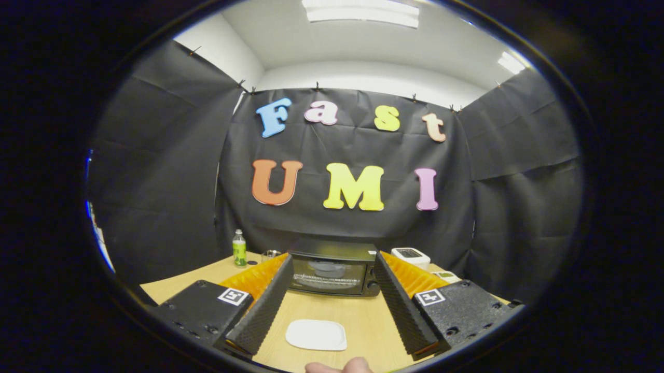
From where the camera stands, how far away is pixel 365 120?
106.4 cm

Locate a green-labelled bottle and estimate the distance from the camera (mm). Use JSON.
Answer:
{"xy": [238, 248], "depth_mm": 600}

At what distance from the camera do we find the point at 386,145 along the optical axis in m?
1.036

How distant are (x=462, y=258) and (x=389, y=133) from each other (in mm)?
1166

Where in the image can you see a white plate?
[317, 334]

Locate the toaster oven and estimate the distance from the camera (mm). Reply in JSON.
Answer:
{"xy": [333, 269], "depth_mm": 467}

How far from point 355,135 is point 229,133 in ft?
2.872

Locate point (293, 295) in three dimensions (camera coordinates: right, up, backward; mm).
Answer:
(-154, -417, -490)

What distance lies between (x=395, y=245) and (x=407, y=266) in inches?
35.22

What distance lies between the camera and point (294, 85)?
3.767 feet

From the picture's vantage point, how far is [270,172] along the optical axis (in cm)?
96.6

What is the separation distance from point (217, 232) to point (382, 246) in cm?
103.5

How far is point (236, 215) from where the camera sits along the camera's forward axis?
0.896 metres

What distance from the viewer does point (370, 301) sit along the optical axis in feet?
1.560

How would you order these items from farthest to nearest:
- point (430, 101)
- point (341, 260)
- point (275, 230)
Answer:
point (430, 101) → point (275, 230) → point (341, 260)

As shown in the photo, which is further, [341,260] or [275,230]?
[275,230]

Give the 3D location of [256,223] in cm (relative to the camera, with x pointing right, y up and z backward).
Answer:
(-46.2, -19.6, -89.2)

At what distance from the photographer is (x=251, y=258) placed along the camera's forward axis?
75.1 cm

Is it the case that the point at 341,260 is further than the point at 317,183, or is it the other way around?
the point at 317,183

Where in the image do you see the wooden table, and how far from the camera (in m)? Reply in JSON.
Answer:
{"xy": [362, 316], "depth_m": 0.377}

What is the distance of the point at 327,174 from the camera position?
3.245ft
